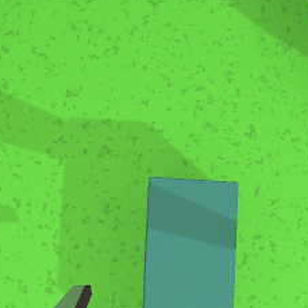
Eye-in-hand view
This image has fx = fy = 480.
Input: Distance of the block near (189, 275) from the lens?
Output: From the viewpoint of this photo, the block near (189, 275) is 16.7 centimetres away.
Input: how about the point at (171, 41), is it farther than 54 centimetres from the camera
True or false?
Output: False
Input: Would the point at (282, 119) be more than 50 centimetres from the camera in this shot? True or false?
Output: False
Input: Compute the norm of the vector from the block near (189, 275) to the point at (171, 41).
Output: The segment joining the block near (189, 275) and the point at (171, 41) has a length of 10.7 centimetres.
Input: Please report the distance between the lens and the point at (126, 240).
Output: The camera sees the point at (126, 240) at a depth of 20.1 centimetres.
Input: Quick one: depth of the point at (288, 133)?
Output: The camera's distance to the point at (288, 133) comes out to 21.2 centimetres.
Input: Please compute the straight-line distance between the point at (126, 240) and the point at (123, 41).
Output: distance from the point at (126, 240) to the point at (123, 41) is roughly 8.9 centimetres
